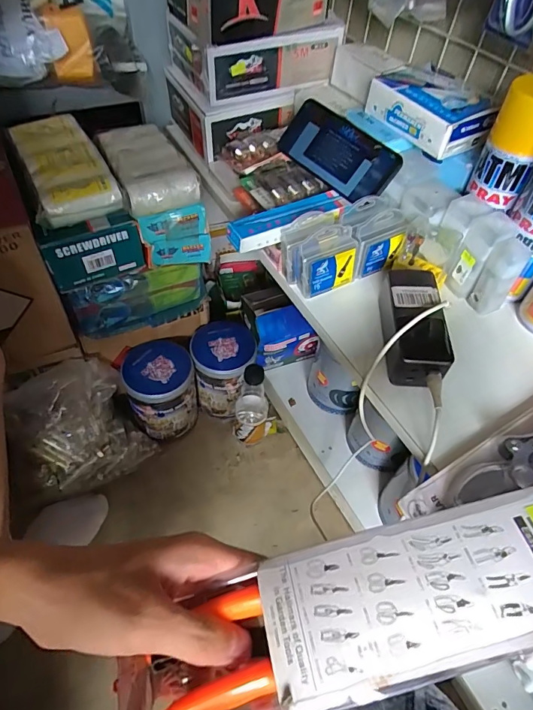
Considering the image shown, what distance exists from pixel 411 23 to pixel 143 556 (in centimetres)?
75.2

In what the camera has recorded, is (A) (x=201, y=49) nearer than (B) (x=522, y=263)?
No

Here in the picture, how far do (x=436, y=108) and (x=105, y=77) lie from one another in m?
0.50

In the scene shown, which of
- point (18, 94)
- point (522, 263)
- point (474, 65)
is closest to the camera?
point (522, 263)

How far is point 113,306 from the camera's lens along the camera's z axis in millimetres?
625

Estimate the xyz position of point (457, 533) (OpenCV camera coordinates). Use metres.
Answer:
(0.104, 0.097, 0.229)

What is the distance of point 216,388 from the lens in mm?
732

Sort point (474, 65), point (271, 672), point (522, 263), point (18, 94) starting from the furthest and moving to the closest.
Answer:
point (18, 94) → point (474, 65) → point (522, 263) → point (271, 672)

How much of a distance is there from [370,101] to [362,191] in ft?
0.45

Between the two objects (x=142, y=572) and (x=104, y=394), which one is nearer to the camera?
(x=142, y=572)

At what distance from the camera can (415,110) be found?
0.51 metres

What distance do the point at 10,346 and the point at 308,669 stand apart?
21.97 inches

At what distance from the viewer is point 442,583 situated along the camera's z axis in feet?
0.70

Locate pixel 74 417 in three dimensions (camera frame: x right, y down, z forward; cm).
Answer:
(-29.5, 9.6, 64.1)

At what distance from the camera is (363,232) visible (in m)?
0.51

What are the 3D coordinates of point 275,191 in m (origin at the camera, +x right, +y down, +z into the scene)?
(0.012, -0.212, 0.551)

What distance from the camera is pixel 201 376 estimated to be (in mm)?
718

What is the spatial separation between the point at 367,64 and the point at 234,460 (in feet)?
2.22

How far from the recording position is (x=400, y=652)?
0.20 metres

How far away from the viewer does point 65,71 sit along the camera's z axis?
2.118 feet

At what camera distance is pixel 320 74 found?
0.66m

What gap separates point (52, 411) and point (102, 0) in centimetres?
62.1

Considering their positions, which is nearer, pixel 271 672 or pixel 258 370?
pixel 271 672
